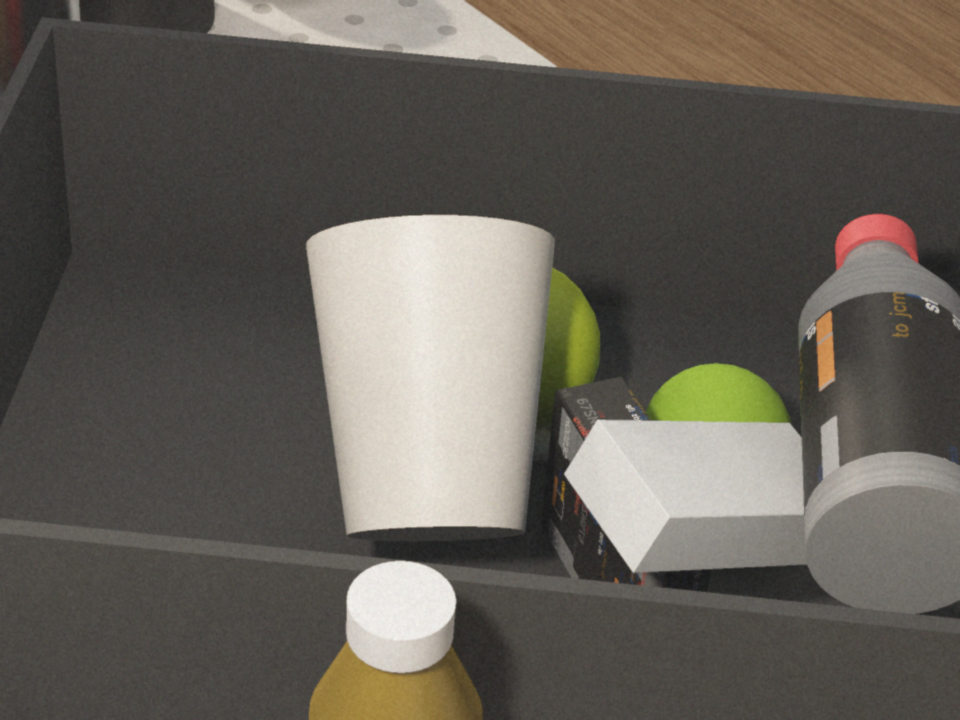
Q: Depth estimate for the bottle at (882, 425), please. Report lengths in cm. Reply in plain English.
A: The distance from the camera to the bottle at (882, 425) is 66.0 cm.
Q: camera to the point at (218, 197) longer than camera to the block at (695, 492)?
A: yes
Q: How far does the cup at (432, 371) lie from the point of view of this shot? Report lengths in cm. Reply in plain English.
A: In camera coordinates, the cup at (432, 371) has a depth of 70.7 cm.
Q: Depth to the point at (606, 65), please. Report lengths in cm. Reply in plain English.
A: The point at (606, 65) appears at a camera distance of 286.2 cm.
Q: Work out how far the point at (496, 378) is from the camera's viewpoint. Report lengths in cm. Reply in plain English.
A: Relative to the camera, the point at (496, 378) sits at a depth of 71.4 cm.
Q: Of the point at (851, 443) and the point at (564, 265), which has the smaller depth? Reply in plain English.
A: Weighing the point at (851, 443) against the point at (564, 265) for camera distance, the nearer is the point at (851, 443).
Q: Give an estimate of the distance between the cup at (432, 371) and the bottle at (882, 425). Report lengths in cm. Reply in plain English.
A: In the real scene, the cup at (432, 371) and the bottle at (882, 425) are separated by 15.4 cm, point to point.
